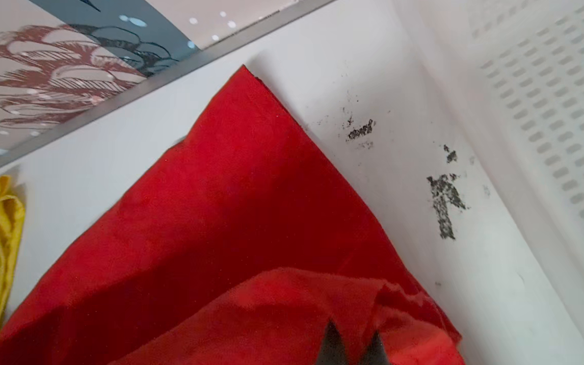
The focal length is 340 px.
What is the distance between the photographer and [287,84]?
0.35 meters

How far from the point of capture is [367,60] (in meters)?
0.31

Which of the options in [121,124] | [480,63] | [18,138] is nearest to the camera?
[480,63]

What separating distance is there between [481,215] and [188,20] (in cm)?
36.8

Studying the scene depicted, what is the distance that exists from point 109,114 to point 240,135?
0.715 feet

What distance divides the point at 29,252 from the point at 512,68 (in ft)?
1.83

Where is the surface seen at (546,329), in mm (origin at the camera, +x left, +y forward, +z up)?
(-165, 211, -89)

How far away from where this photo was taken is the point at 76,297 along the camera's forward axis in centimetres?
40.2

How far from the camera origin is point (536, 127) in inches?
8.85

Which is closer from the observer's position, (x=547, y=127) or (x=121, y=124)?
(x=547, y=127)

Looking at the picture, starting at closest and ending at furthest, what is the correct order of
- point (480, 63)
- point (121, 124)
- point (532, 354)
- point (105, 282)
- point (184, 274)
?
point (532, 354), point (480, 63), point (184, 274), point (105, 282), point (121, 124)

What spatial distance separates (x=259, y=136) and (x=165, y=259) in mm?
143

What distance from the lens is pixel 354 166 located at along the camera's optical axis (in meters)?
0.30

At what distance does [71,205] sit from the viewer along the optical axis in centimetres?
46.5

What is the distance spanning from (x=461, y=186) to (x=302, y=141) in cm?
14.3

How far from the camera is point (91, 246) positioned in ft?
1.33

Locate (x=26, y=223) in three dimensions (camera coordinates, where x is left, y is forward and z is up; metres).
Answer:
(0.318, 0.496, -0.041)

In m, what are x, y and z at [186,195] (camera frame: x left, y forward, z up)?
(0.100, 0.368, -0.009)

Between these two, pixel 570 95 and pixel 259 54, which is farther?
pixel 259 54

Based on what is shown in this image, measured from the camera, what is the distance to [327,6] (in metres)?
0.34

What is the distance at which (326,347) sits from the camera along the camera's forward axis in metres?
0.08

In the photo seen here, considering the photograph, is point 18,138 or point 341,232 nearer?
point 341,232

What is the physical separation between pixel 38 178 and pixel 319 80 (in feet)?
1.30
